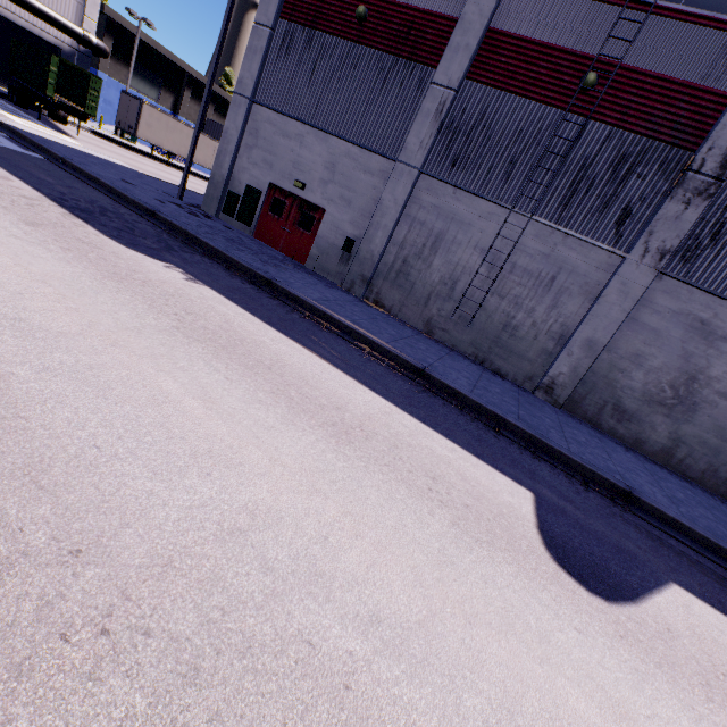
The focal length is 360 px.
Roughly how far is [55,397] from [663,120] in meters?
14.9

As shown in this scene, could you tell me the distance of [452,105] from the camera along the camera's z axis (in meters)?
12.1

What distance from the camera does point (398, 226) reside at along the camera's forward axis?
13.4 meters

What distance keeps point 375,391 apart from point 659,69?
12036mm

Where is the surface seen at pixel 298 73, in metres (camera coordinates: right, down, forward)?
(-2.53, -11.22, 14.05)

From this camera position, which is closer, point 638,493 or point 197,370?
point 197,370

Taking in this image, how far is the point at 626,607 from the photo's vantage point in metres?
4.45

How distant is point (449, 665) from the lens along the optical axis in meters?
2.80

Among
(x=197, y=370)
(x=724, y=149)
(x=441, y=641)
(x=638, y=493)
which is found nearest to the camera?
(x=441, y=641)

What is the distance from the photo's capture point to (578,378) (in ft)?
38.1

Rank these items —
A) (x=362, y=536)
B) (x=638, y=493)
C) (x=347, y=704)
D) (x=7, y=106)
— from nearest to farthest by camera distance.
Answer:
(x=347, y=704) < (x=362, y=536) < (x=638, y=493) < (x=7, y=106)

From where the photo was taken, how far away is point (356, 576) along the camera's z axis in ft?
10.3

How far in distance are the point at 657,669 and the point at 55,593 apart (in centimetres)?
539

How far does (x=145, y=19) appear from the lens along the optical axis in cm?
3094

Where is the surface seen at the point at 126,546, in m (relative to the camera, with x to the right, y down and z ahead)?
(-1.65, 1.28, 2.54)

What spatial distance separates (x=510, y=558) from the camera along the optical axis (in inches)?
169

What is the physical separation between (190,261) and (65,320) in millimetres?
5233

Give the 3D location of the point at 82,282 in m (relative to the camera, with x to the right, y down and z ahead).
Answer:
(-4.46, -1.29, 5.76)

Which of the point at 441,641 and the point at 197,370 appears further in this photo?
the point at 197,370

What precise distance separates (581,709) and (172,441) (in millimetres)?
4245

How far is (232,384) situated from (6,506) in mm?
2732

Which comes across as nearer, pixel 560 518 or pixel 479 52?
pixel 560 518

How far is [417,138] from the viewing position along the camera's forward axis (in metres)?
12.5
